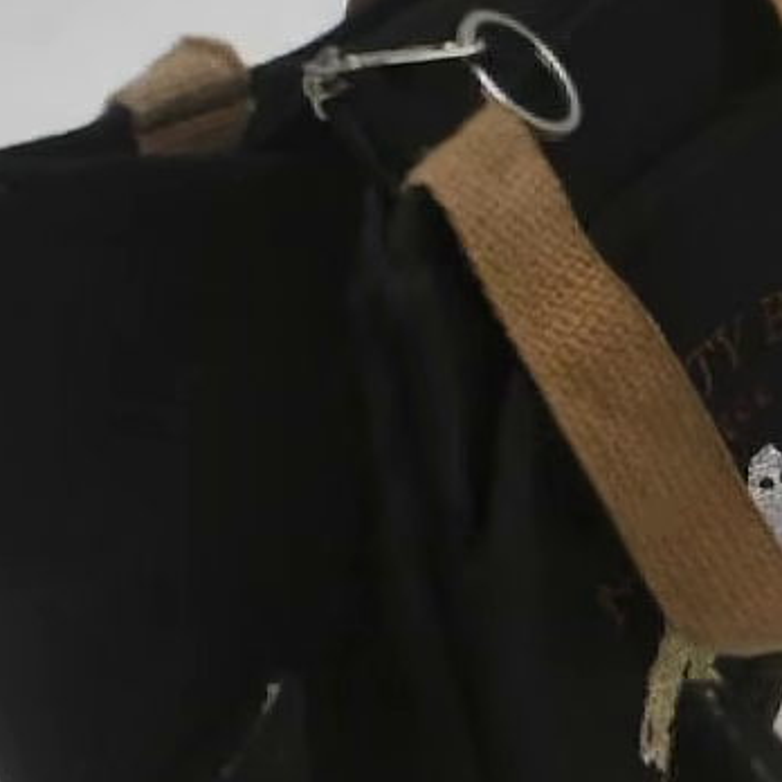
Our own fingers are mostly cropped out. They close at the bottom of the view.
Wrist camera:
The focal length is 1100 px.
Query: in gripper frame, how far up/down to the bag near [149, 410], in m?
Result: It's 0.021 m up.
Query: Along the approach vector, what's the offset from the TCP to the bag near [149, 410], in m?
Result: That'd be 0.063 m.
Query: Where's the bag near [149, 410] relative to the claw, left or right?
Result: Going by the photo, left.
